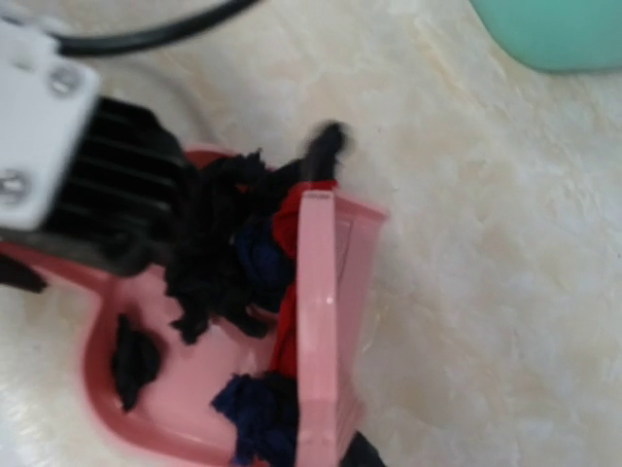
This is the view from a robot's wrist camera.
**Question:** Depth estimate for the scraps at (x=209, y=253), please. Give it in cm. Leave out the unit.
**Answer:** 21.5

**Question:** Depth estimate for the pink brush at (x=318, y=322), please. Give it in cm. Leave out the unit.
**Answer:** 12.1

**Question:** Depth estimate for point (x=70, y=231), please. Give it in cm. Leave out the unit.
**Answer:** 8.8

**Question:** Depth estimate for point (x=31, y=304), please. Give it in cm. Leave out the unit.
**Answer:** 21.6

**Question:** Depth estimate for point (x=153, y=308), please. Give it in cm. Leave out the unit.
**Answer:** 22.1

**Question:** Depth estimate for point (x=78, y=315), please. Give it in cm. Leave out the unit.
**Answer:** 21.9

